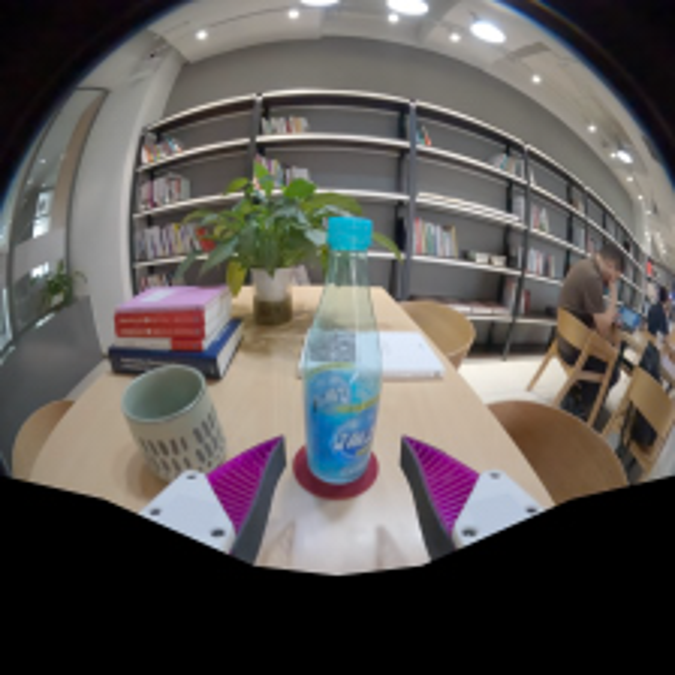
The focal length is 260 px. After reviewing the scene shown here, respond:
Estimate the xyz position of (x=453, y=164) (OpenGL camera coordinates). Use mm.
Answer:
(924, 1387, -1624)

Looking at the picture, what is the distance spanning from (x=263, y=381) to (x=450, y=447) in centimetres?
28.3

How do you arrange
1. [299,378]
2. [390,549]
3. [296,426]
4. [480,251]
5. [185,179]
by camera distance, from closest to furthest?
[390,549] → [296,426] → [299,378] → [185,179] → [480,251]

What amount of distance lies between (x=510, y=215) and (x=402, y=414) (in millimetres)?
2122

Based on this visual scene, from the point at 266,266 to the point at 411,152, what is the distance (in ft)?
5.22

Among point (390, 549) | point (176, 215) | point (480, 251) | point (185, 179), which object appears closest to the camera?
point (390, 549)

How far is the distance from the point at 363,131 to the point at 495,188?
1260 mm

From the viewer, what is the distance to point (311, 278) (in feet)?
6.59

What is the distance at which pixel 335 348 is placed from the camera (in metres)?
0.17

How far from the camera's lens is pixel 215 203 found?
5.652 feet

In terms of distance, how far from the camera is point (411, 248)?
5.533 feet

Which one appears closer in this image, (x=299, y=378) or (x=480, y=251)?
(x=299, y=378)

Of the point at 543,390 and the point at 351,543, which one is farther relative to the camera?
the point at 543,390

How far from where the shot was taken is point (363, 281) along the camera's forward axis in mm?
172

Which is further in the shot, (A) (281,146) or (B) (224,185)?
(B) (224,185)

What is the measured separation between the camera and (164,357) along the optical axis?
0.36 m

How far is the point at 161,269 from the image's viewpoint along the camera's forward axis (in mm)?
1869

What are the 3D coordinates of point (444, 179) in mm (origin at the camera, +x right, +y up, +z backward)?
(862, 1282, -1736)

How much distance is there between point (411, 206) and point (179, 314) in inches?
64.41

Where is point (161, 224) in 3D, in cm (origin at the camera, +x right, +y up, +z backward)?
(-154.1, 97.5, -173.7)

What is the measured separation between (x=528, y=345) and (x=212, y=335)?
303.5cm

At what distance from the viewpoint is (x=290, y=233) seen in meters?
0.46

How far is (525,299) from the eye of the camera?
198.3 centimetres
